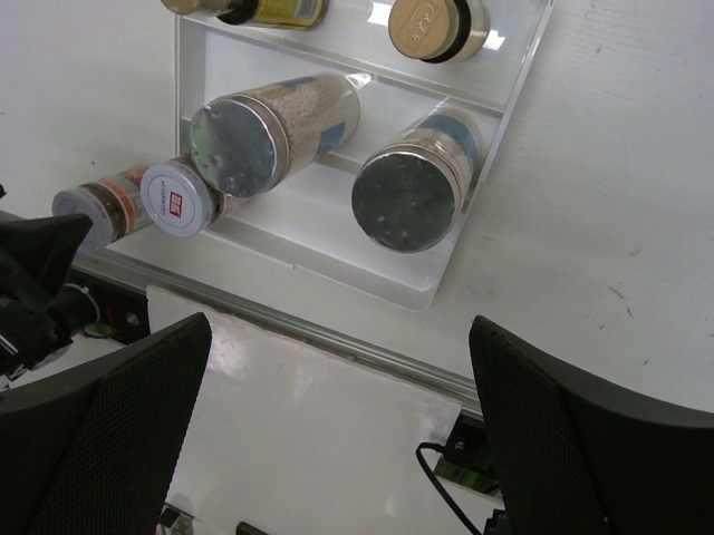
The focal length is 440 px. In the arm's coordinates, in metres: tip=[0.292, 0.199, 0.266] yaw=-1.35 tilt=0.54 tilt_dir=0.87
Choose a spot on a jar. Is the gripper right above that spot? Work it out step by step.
Jar: at (261, 134)
Going straight down, the gripper lands at: (410, 225)
Error right in the picture ≈ -0.085 m
Error up in the picture ≈ 0.043 m
Picture right, in the arm's axes = (cos(yaw), sin(yaw)) = (cos(-1.35), sin(-1.35)) = (0.219, -0.976)
Picture up, in the arm's axes = (-sin(yaw), cos(yaw)) = (0.976, 0.219)
Move = error right × picture right + error up × picture up = -0.085 × (0.219, -0.976) + 0.043 × (0.976, 0.219) = (0.023, 0.092) m
New position = tip + move = (0.292, 0.199) + (0.023, 0.092) = (0.315, 0.291) m
Distance to move = √(0.023² + 0.092²) = 0.095 m
Lined up (within 0.02 m)? 0.095 ≥ 0.02, so no
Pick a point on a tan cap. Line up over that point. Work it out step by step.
Tan cap: at (422, 25)
Going straight down, the gripper lands at: (410, 225)
Error right in the picture ≈ 0.001 m
Error up in the picture ≈ 0.094 m
Picture right, in the arm's axes = (cos(yaw), sin(yaw)) = (cos(-1.35), sin(-1.35)) = (0.219, -0.976)
Picture up, in the arm's axes = (-sin(yaw), cos(yaw)) = (0.976, 0.219)
Move = error right × picture right + error up × picture up = 0.001 × (0.219, -0.976) + 0.094 × (0.976, 0.219) = (0.092, 0.020) m
New position = tip + move = (0.292, 0.199) + (0.092, 0.020) = (0.384, 0.219) m
Distance to move = √(0.092² + 0.020²) = 0.094 m
Lined up before the move (within 0.02 m)? 0.094 ≥ 0.02, so no
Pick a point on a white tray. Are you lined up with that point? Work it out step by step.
White tray: at (301, 223)
Going straight down, the gripper lands at: (410, 225)
Error right in the picture ≈ -0.142 m
Error up in the picture ≈ -0.067 m
Picture right, in the arm's axes = (cos(yaw), sin(yaw)) = (cos(-1.35), sin(-1.35)) = (0.219, -0.976)
Picture up, in the arm's axes = (-sin(yaw), cos(yaw)) = (0.976, 0.219)
Move = error right × picture right + error up × picture up = -0.142 × (0.219, -0.976) + (-0.067) × (0.976, 0.219) = (-0.096, 0.124) m
New position = tip + move = (0.292, 0.199) + (-0.096, 0.124) = (0.196, 0.323) m
Distance to move = √((-0.096)² + 0.124²) = 0.157 m
Lined up (within 0.02 m)? 0.157 ≥ 0.02, so no
